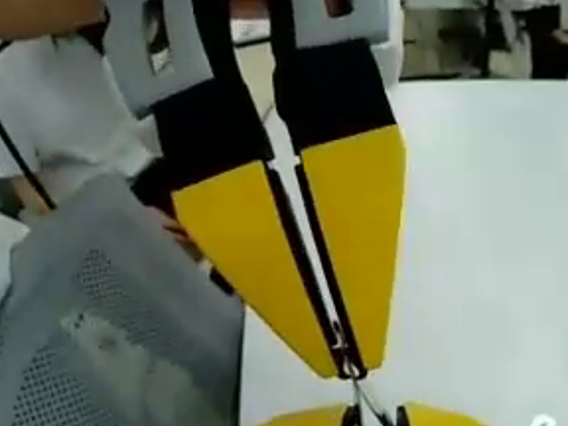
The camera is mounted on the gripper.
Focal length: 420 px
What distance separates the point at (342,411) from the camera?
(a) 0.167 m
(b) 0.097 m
b
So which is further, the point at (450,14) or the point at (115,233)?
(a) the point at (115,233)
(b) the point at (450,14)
b
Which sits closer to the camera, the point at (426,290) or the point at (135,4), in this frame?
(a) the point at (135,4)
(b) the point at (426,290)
a
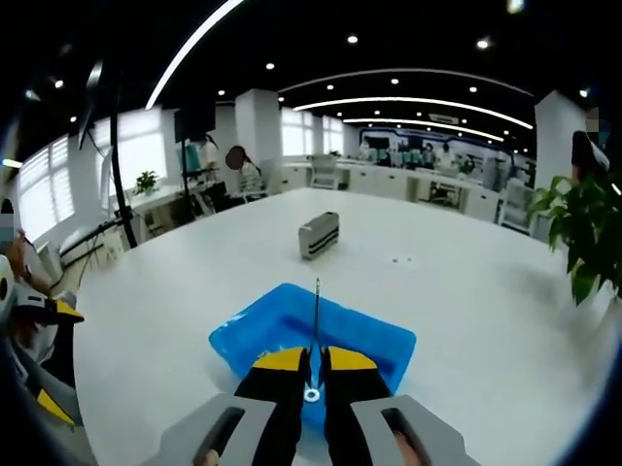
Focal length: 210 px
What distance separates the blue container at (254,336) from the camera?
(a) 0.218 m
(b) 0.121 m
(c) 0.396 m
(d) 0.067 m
a
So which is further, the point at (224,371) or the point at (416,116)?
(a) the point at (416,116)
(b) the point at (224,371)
a
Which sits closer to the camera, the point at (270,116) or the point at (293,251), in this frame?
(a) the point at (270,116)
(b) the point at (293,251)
b
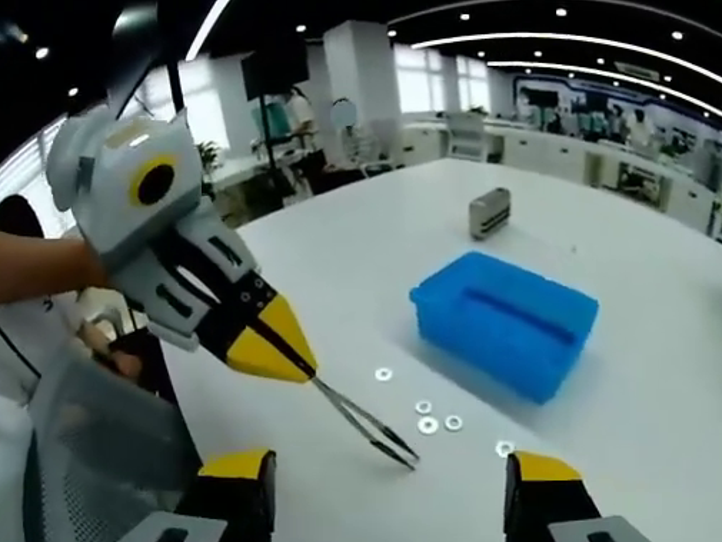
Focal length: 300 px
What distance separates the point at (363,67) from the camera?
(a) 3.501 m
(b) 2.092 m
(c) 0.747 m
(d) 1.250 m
a
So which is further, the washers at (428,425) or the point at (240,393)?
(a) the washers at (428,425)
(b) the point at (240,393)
b
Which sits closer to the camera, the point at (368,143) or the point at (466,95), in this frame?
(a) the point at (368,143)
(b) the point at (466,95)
a
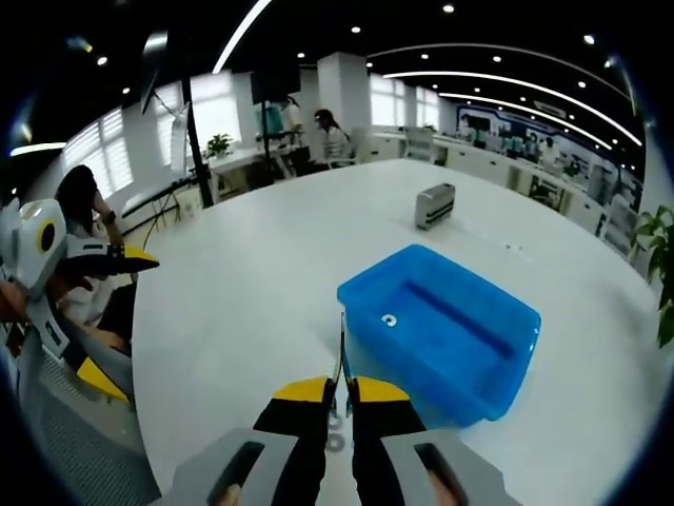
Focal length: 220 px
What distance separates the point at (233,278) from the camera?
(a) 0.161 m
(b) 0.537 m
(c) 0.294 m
c
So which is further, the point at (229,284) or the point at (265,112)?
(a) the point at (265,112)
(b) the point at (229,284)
a
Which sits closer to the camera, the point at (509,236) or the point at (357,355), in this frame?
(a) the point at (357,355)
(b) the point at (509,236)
a
